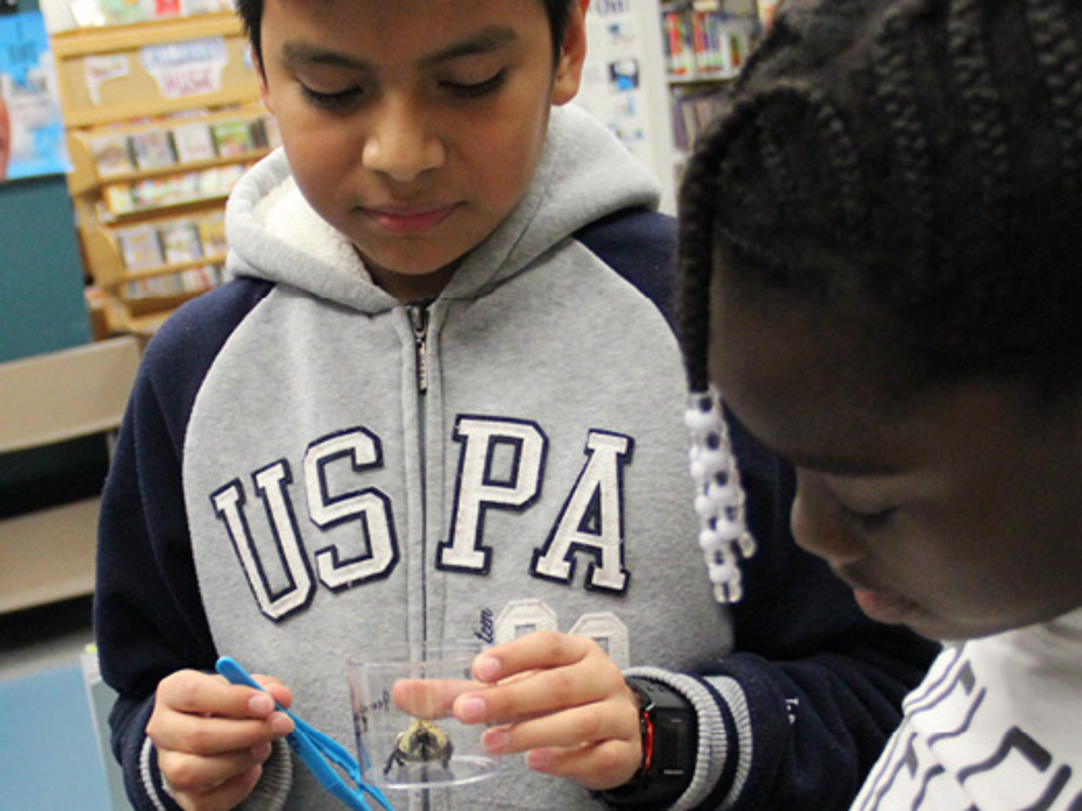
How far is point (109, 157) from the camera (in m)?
5.570
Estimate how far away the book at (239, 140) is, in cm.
580.1
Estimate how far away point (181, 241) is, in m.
5.707
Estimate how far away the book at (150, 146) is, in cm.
564.1
